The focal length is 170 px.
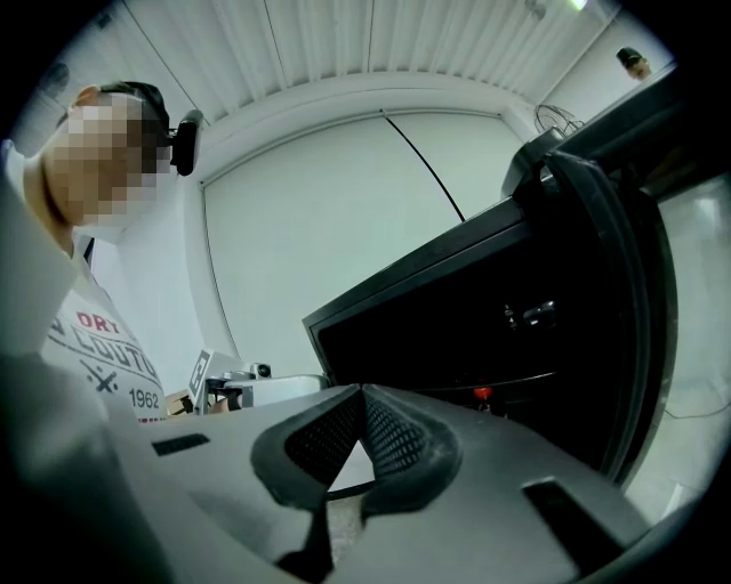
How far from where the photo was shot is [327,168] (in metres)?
1.053

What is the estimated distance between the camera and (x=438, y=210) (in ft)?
3.406

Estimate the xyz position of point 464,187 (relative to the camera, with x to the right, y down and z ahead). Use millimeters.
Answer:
(731, -805, 1068)

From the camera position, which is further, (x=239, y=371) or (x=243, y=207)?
(x=243, y=207)

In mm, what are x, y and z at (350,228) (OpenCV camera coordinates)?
(-102, -403, 1007)

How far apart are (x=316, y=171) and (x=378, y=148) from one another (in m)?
0.510

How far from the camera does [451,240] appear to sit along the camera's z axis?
0.413 ft

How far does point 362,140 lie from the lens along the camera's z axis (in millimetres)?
1095

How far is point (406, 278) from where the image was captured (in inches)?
6.32

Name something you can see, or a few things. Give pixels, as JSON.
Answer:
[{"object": "shelf", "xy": [514, 382]}]

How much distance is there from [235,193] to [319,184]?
679 mm

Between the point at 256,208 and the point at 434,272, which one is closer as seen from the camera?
the point at 434,272

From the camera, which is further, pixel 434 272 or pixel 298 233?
pixel 298 233

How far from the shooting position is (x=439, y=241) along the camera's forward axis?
0.133 m

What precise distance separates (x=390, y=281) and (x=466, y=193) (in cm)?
135.9

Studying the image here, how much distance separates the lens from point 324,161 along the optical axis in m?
1.060

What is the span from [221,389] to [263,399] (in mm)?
68

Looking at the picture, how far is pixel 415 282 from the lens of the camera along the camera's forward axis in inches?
6.13
